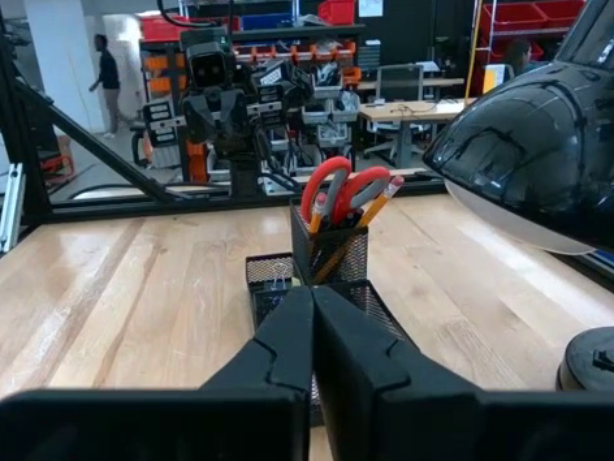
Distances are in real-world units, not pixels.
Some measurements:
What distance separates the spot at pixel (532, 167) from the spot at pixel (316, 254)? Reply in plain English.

The distance is about 7.2 inches.

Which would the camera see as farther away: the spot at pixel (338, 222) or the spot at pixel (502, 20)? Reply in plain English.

Probably the spot at pixel (502, 20).

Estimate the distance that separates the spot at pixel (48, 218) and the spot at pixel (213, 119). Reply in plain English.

Roughly 15.2 inches in a straight line.

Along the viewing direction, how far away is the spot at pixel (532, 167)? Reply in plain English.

It's roughly 8.9 inches from the lens.

